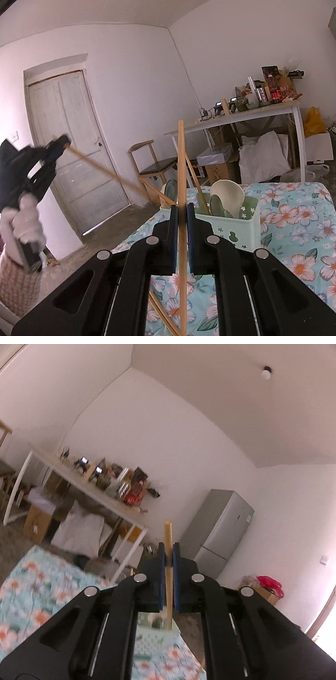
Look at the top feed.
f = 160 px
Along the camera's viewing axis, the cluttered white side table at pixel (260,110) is seventy-nine centimetres out.
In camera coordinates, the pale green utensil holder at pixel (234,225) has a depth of twenty centimetres.
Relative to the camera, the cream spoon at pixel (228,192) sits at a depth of twenty-four centimetres.
